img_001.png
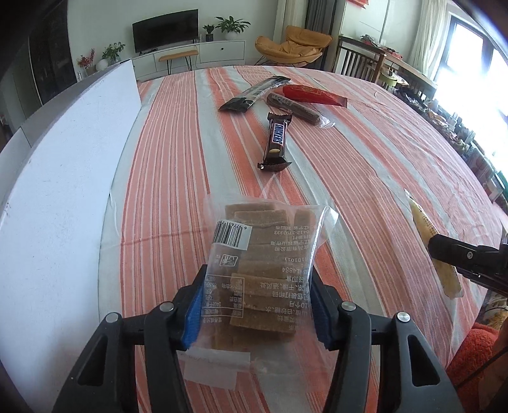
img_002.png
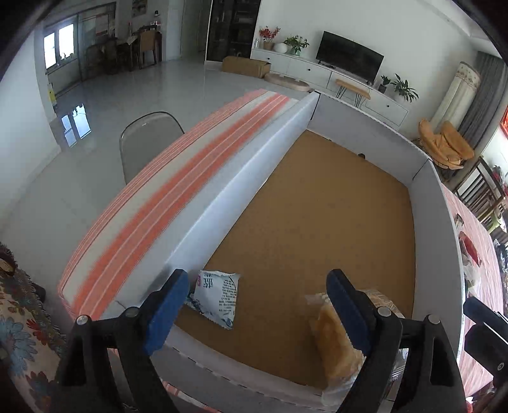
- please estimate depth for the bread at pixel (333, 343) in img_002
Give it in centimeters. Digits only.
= 13.2
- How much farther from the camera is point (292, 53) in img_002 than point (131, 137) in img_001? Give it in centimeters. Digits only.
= 174.9
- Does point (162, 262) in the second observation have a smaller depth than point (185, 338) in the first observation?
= no
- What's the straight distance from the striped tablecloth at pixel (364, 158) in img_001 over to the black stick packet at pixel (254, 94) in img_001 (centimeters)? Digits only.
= 19.3
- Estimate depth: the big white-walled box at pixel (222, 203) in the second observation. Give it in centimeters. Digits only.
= 16.1
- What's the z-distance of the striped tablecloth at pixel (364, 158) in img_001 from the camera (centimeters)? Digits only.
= 21.4
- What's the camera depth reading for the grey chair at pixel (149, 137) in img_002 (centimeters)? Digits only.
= 54.5
